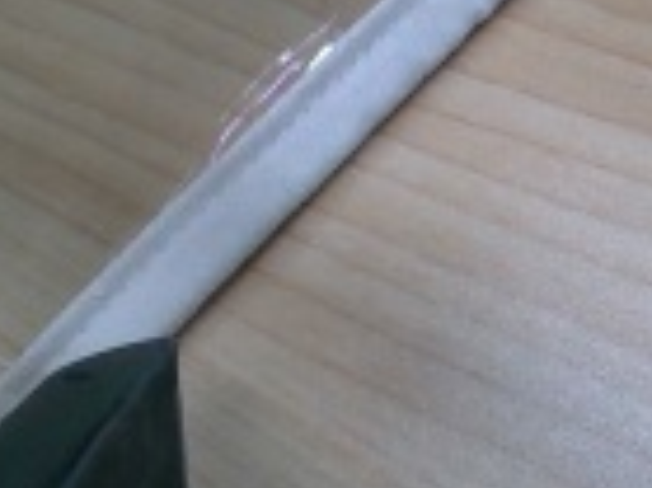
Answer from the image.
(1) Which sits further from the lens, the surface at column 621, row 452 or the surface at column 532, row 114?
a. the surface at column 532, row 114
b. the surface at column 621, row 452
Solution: a.
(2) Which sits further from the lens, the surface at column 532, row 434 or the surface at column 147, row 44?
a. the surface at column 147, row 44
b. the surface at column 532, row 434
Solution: a.
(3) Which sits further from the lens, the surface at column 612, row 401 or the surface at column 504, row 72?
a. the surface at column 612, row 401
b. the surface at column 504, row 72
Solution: b.
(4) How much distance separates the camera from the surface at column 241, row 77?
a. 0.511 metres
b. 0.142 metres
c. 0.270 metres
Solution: b.
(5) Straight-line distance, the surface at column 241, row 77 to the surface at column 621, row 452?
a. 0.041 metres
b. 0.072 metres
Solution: b.
